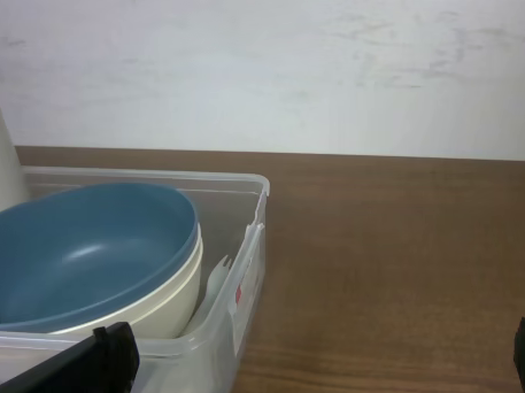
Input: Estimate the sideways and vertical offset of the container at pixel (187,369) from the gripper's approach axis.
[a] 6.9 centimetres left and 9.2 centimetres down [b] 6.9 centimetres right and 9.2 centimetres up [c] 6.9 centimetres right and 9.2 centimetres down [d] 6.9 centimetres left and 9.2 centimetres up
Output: a
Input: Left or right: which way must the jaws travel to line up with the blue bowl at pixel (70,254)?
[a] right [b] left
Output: b
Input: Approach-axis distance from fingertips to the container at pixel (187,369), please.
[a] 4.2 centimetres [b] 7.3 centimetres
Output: b
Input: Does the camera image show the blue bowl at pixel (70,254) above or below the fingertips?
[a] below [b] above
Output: b
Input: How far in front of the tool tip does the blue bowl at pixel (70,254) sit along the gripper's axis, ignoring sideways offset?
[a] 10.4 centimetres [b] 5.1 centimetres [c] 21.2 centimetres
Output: c
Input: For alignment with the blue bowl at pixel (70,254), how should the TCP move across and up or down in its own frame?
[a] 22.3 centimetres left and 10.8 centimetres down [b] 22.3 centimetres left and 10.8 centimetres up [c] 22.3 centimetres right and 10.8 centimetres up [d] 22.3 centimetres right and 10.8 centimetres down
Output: a
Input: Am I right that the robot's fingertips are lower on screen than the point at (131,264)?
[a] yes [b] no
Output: a
